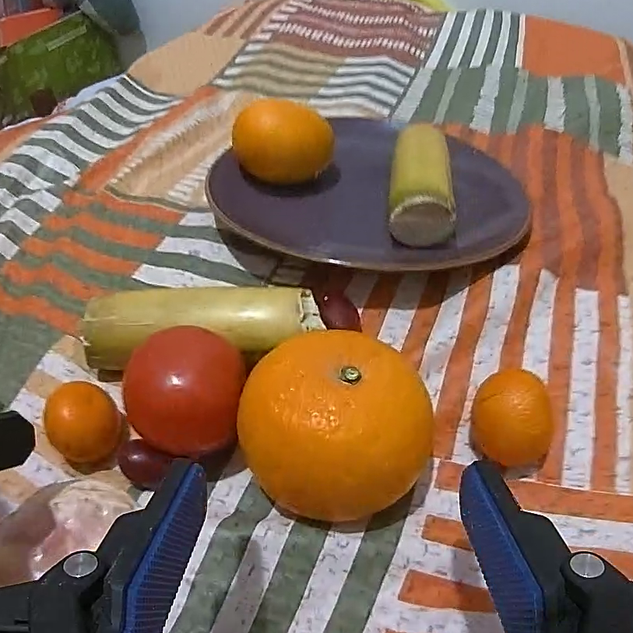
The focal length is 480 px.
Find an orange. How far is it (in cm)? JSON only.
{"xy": [333, 421], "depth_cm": 14.0}
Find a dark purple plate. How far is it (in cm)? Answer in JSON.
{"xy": [333, 221], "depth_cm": 26.4}
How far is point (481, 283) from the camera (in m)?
0.224
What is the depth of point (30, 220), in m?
0.291
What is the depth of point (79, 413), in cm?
17.0
